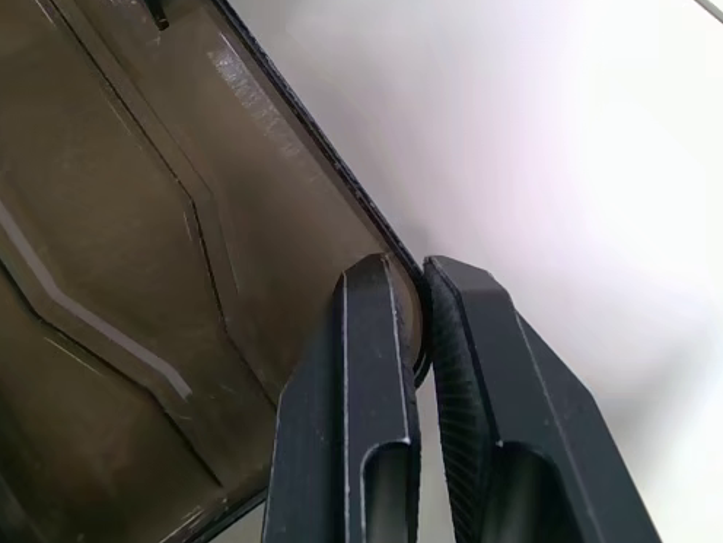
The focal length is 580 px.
I want to know how far pixel [490, 159] is from the camera. Answer in a sentence.
It's 4.7 inches away.
Along the viewing direction, how far away is pixel [605, 146]? Tell me briefly.
Around 5.0 inches.
Estimate the camera's range to pixel [315, 418]. Answer in a sentence.
The camera is 2.5 inches from pixel [315, 418].
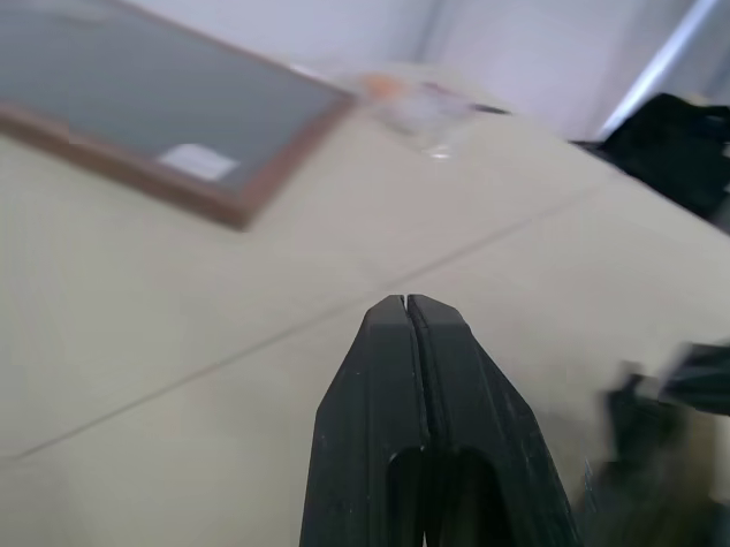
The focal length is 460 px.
I want to know how far pixel [211, 387] is from the camera. Answer in a sentence.
It's 8.0 inches away.
Along the viewing direction, how far away is pixel [61, 465]? Tell me briefly.
Around 6.3 inches.
Estimate the camera's range to pixel [341, 129]. Answer in a sentence.
The camera is 18.8 inches from pixel [341, 129].
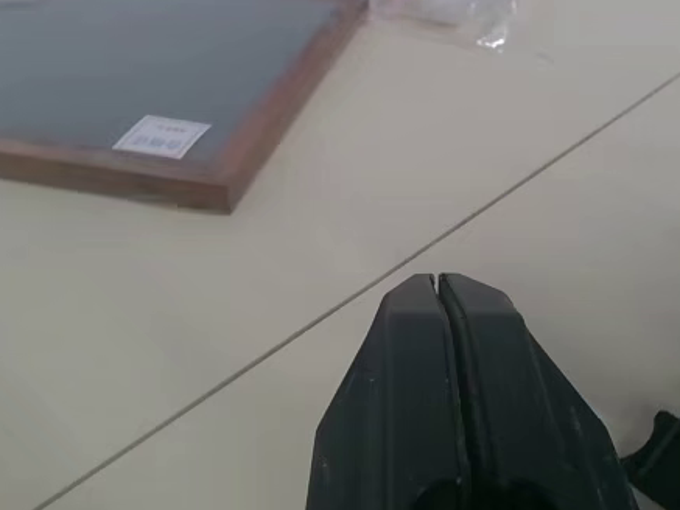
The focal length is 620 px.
I want to know how far pixel [388, 232] is from the camera. Answer in a sentence.
It's 11.2 inches away.
Along the viewing direction, how far away is pixel [322, 434]? Tell me briefly.
Around 2.7 inches.
Estimate the camera's range to pixel [157, 181]. Answer in a sentence.
The camera is 11.7 inches from pixel [157, 181].
